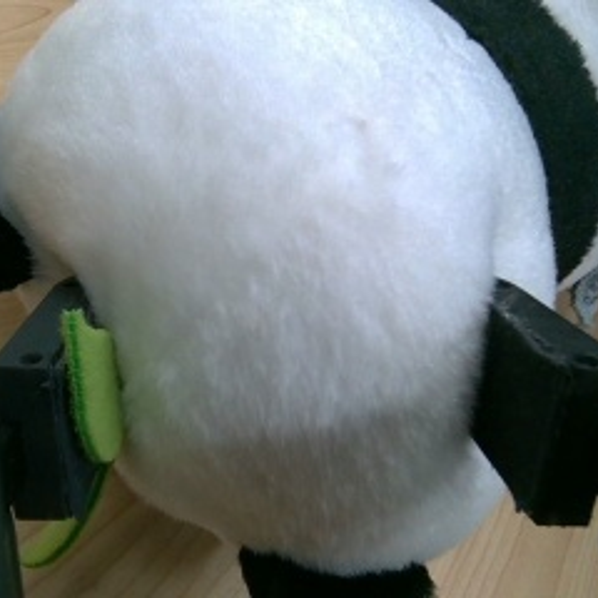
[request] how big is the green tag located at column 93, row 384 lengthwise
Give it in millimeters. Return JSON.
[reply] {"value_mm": 23}
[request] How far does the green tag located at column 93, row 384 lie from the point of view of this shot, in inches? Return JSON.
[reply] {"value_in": 3.0}
